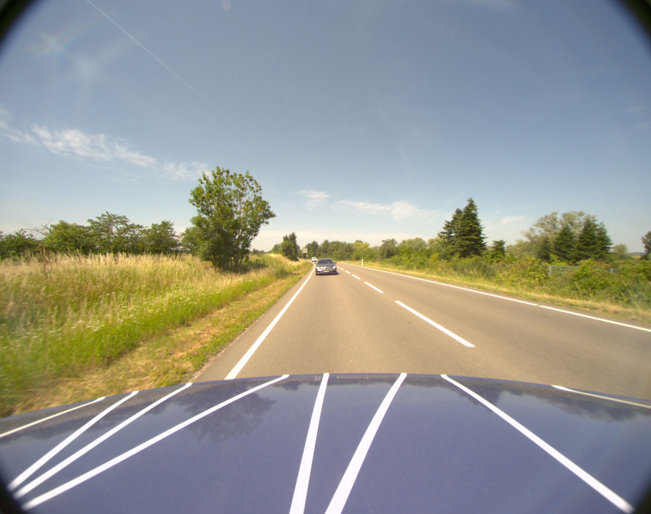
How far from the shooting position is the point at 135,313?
559 centimetres

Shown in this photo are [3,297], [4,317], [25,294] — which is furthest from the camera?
[25,294]

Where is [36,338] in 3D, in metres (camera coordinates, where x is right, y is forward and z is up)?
(-5.39, 4.24, -1.46)

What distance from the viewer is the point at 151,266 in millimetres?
9313

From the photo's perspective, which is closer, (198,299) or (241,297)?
(198,299)

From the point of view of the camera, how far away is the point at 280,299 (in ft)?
29.8

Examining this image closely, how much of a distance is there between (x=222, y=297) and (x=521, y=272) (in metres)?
17.5

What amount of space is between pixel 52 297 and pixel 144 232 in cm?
3076

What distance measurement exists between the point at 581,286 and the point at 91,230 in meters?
44.4

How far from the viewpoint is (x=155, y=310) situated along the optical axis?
5.66 metres

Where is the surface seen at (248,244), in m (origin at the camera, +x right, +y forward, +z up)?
(-6.73, 19.59, 1.32)

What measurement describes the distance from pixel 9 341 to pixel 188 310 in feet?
9.43

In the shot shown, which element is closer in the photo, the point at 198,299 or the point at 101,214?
the point at 198,299

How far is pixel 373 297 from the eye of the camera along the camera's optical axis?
9.16 meters

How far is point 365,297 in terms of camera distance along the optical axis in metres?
9.23

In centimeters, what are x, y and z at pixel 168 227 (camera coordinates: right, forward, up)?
(-2224, 3213, 445)

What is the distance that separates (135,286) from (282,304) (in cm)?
520

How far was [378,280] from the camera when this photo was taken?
50.3 feet

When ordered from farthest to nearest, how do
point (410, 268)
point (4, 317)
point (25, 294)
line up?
1. point (410, 268)
2. point (25, 294)
3. point (4, 317)

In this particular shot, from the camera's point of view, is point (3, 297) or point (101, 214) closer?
point (3, 297)

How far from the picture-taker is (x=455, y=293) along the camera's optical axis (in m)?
9.47

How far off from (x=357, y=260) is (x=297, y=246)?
1670 cm

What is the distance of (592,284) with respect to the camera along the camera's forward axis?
27.5ft
